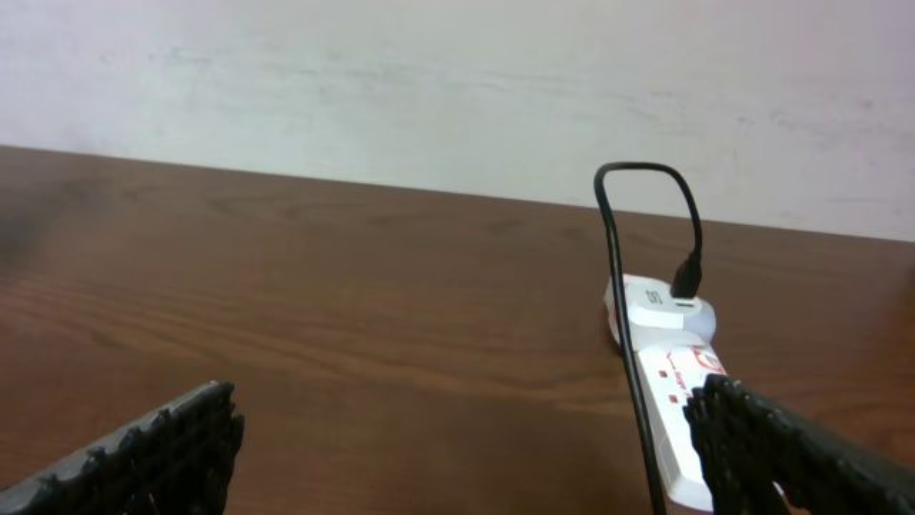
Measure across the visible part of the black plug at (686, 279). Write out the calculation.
Real size ≈ 3.3 cm
Edge pixels: (681, 297), (695, 254)
Apparent size = √((695 − 681)² + (297 − 254)²) = 45 px
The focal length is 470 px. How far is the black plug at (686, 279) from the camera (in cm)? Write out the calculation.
Distance from the camera = focal length × real size ÷ apparent size = 470 × 3.3 ÷ 45 = 34.5 cm
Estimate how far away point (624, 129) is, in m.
0.556
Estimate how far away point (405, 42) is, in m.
0.535
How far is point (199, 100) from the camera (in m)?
0.594
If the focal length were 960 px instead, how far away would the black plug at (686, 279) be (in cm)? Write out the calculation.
Distance from the camera = focal length × real size ÷ apparent size = 960 × 3.3 ÷ 45 = 70.4 cm
